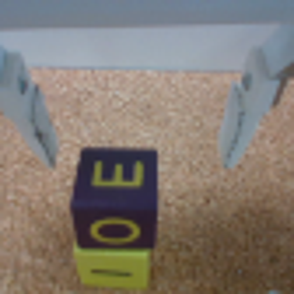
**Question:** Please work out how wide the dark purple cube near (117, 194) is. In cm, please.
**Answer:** around 3.4 centimetres

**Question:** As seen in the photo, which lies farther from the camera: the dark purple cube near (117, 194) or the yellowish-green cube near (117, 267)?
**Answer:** the yellowish-green cube

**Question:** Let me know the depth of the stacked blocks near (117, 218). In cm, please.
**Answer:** around 15.1 centimetres

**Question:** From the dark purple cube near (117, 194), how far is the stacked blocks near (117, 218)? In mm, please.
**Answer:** around 10 millimetres

